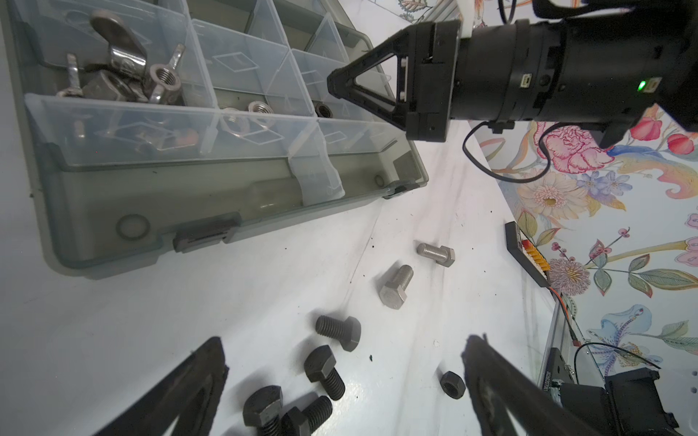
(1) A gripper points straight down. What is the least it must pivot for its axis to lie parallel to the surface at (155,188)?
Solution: Approx. 88°
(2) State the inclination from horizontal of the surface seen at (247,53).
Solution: Approx. 89°
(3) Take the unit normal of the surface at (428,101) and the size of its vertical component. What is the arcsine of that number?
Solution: Approx. 7°
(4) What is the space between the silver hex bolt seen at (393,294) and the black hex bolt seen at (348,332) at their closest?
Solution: Approx. 1.9 inches
